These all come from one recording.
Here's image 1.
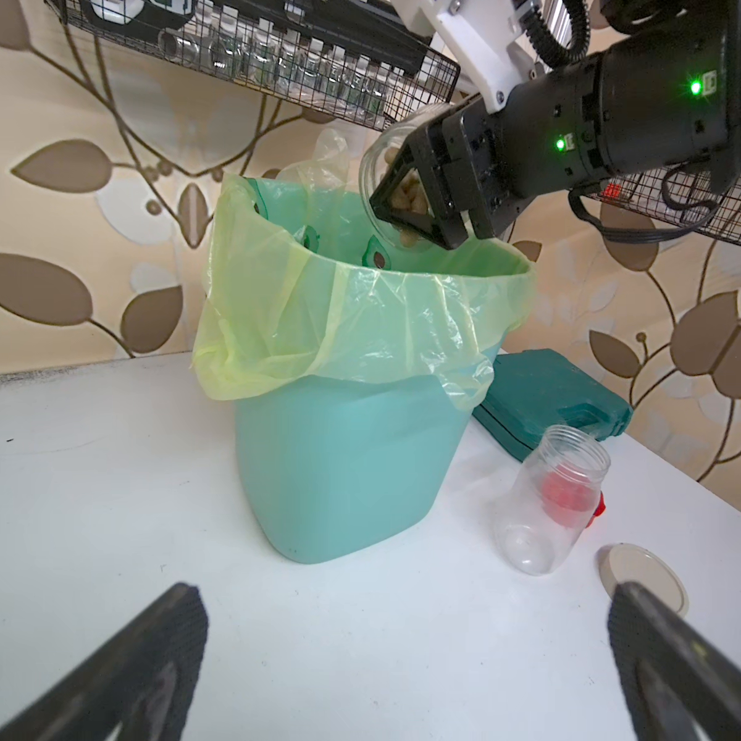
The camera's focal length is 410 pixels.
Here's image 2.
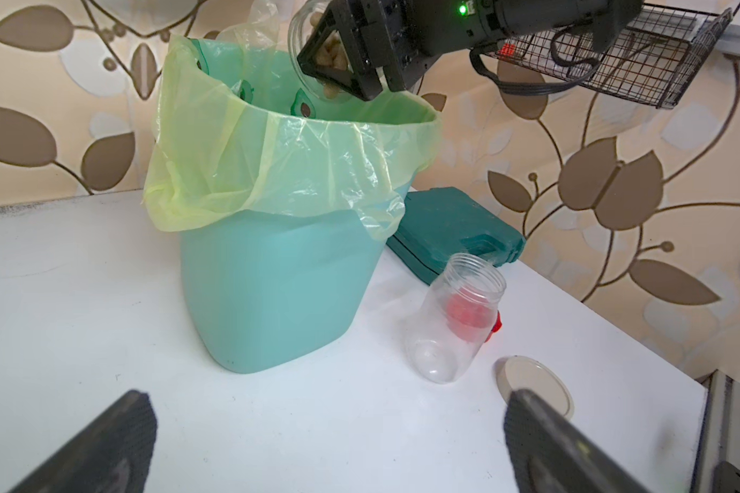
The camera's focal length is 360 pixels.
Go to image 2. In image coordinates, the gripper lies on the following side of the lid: left.
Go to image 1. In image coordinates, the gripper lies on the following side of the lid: left.
